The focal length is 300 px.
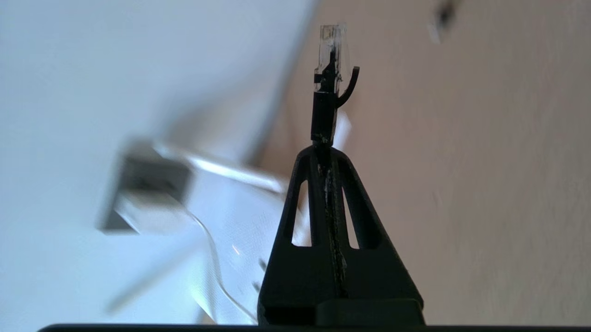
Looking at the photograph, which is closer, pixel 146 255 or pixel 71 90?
pixel 71 90

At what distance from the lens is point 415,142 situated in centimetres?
32.6

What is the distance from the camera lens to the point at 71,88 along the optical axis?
0.28 metres

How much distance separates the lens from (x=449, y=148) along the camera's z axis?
0.31 metres

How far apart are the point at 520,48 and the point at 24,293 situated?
1.826 ft

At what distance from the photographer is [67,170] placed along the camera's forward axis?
0.30m

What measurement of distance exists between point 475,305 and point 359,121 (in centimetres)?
22.7

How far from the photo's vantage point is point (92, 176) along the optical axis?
32.2cm

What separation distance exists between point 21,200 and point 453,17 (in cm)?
47.3

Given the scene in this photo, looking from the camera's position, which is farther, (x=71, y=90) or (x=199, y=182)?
(x=199, y=182)

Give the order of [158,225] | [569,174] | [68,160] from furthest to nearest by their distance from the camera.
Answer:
[158,225], [68,160], [569,174]

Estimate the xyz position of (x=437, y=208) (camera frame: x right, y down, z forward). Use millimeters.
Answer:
(146, 39, 307)

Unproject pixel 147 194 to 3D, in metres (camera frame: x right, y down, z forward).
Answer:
(-0.182, 0.031, 0.368)

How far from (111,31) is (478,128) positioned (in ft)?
1.21

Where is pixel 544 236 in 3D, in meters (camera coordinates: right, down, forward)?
(0.214, 0.057, 0.255)

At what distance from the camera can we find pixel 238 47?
391mm

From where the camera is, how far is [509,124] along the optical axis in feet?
0.91

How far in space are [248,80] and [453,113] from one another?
0.865ft

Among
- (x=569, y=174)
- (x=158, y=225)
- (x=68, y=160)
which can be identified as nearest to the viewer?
(x=569, y=174)

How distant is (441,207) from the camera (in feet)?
1.00

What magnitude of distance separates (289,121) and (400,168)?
0.17 m

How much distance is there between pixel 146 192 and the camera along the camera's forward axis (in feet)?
1.22
